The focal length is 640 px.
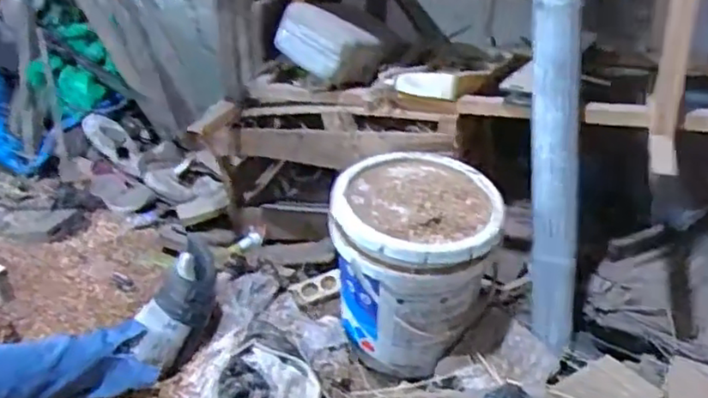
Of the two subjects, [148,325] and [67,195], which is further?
[67,195]

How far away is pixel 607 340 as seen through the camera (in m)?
1.214

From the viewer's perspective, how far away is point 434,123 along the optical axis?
4.039 feet

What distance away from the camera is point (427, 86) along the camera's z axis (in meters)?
1.217

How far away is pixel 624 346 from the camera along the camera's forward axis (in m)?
1.197

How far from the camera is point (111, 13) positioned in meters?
1.991

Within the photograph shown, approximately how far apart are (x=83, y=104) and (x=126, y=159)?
1.022ft

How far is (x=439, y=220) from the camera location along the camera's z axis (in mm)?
1083

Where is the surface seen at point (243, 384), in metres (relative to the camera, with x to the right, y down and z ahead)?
(-0.185, 0.310, 1.089)

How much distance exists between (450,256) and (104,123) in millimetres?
1354

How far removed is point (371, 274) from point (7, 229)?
93.7 cm

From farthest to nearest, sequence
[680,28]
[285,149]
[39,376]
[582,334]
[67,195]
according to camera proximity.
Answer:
1. [67,195]
2. [285,149]
3. [582,334]
4. [39,376]
5. [680,28]

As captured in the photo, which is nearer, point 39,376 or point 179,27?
point 39,376

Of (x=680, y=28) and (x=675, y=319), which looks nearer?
(x=680, y=28)

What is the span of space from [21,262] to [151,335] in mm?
337

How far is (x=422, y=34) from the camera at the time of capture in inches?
65.43

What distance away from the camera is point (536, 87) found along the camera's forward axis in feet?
3.517

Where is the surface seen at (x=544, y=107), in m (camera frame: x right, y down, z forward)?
(0.327, -0.157, 1.077)

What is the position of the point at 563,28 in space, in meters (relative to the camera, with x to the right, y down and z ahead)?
(0.340, -0.277, 1.013)

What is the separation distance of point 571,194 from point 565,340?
0.275 meters

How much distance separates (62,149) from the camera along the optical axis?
190.2cm

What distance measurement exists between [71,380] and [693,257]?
1.164m

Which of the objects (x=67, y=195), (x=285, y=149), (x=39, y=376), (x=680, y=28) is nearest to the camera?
(x=680, y=28)
